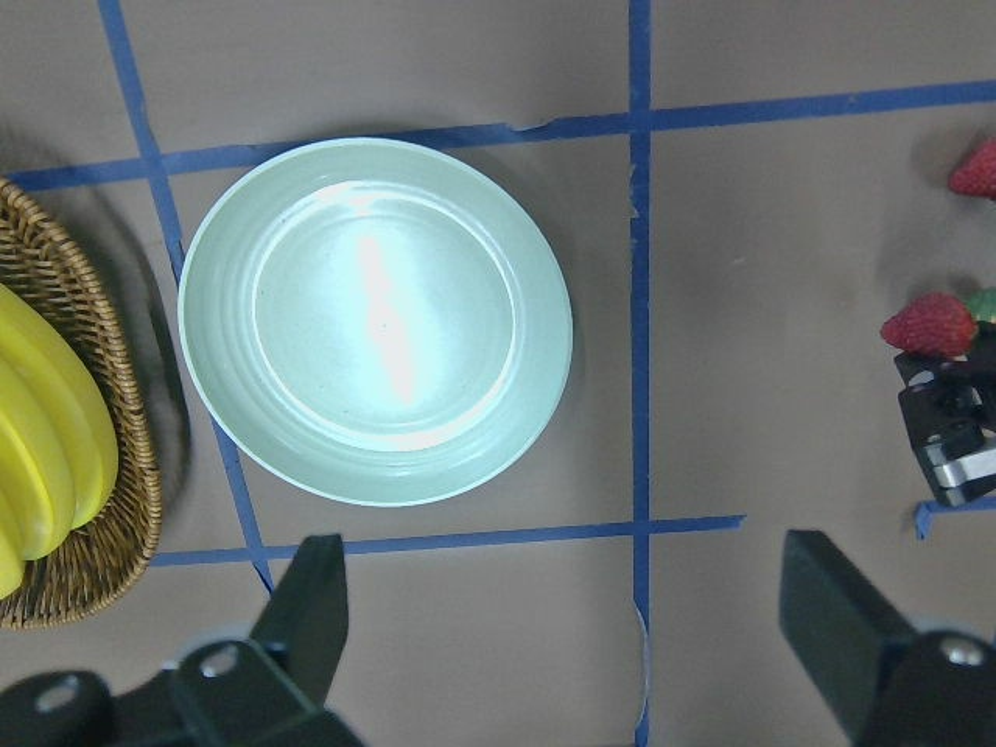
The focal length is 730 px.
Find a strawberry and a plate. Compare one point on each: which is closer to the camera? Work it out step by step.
Strawberry: pixel (936, 326), depth ~ 31.3 cm
Plate: pixel (375, 307), depth ~ 37.6 cm
Comparison: 31.3 < 37.6
Closer to the camera: strawberry
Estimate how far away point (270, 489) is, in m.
0.430
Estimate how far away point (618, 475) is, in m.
0.426
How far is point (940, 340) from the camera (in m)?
0.311
